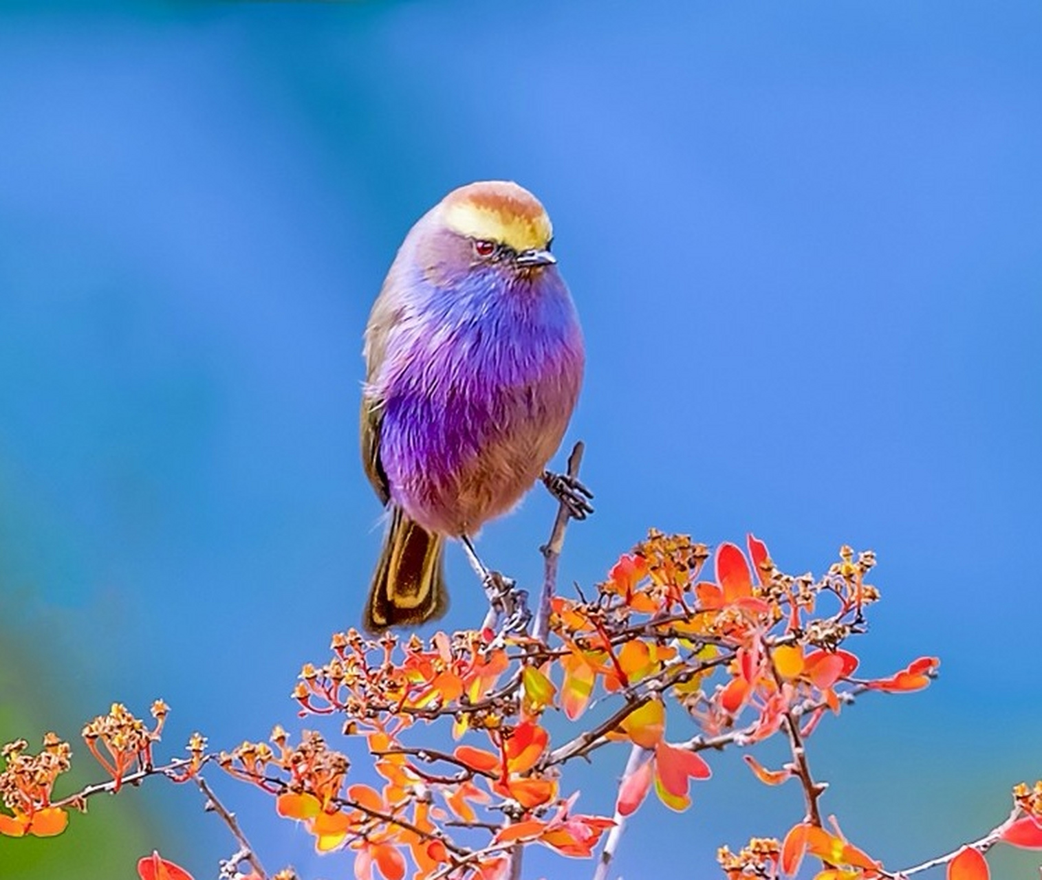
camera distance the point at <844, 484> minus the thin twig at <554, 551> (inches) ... 4.1
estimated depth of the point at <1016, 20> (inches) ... 18.7
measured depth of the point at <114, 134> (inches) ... 19.2
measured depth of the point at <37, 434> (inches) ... 19.0
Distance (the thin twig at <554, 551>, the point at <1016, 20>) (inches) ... 7.7
